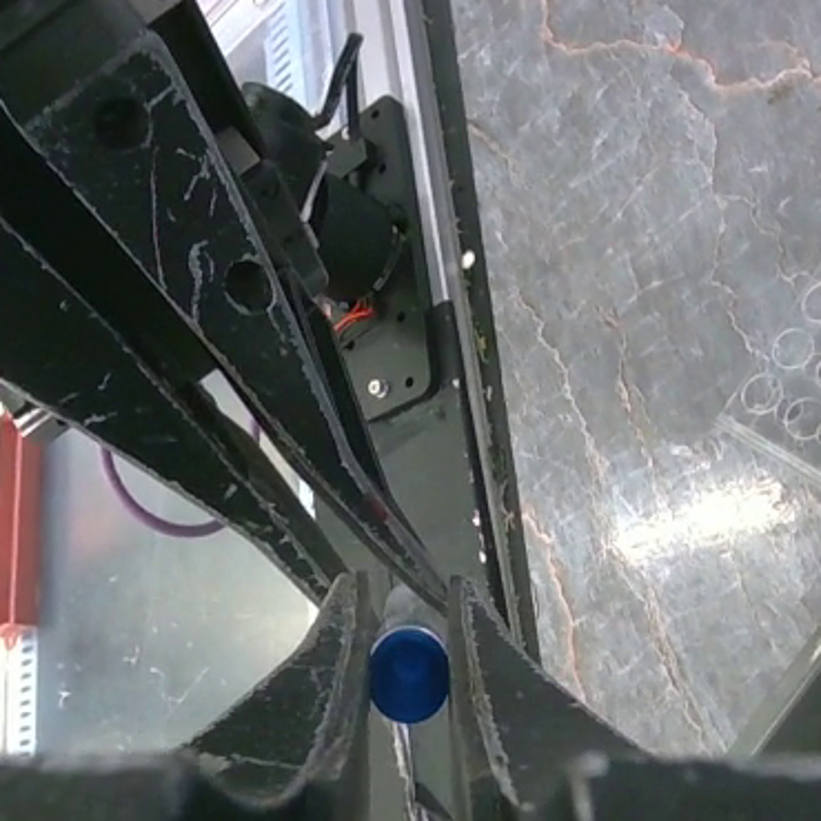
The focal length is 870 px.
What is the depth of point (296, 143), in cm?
40.8
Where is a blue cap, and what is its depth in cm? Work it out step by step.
Pixel: (409, 655)
Opposite edges: (410, 626), (410, 722)
Span in pixels = 722 − 626 = 96 px
True span ≈ 1.4 cm
Depth = focal length × true span ÷ span in pixels = 870 × 1.4 ÷ 96 = 12.7 cm
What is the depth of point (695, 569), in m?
0.355
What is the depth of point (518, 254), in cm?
44.6
